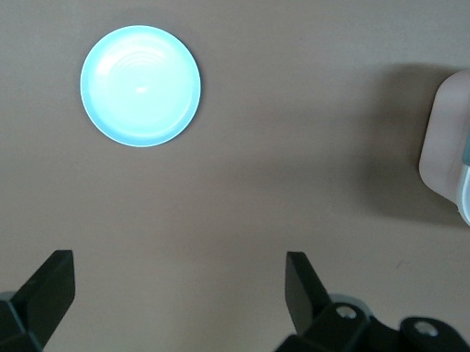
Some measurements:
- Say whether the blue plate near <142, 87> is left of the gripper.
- Yes
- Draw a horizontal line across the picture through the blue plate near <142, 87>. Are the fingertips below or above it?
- Below
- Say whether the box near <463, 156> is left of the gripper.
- No
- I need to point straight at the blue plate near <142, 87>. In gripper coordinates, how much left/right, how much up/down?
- Left: 3.3in, then up: 4.1in
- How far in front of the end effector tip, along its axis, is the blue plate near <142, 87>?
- 16.2in
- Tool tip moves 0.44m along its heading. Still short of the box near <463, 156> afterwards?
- No
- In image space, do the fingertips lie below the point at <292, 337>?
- No
